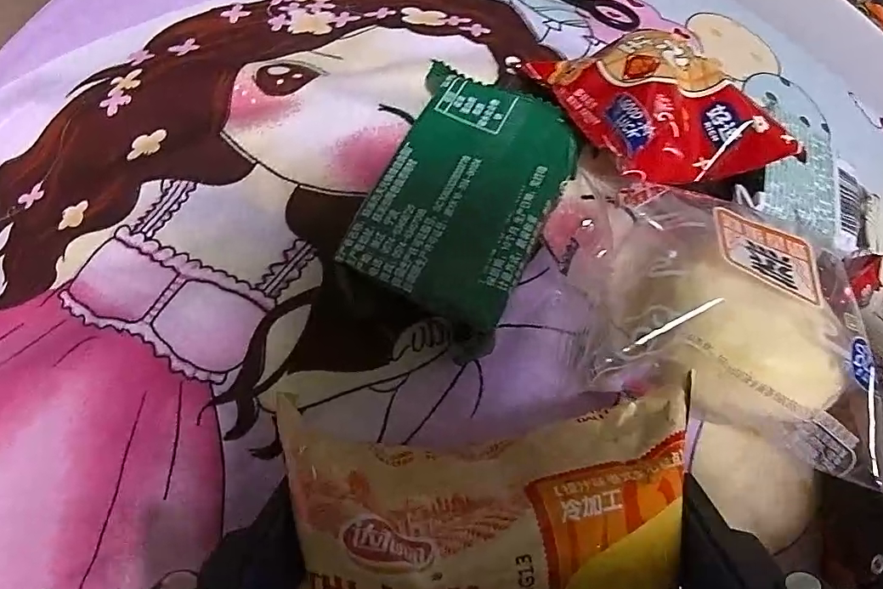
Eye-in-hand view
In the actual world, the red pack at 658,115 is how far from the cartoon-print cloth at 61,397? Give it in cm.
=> Approximately 18.3 centimeters.
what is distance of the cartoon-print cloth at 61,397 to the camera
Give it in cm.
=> Estimated at 10.4 centimeters.
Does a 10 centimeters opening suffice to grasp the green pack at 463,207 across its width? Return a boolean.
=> True
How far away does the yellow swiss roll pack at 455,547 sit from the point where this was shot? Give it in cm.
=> The camera is 8.6 centimeters from the yellow swiss roll pack at 455,547.
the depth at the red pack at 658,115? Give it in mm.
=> Depth: 134 millimeters.
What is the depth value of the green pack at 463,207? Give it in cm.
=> Roughly 12.2 centimeters from the viewpoint.
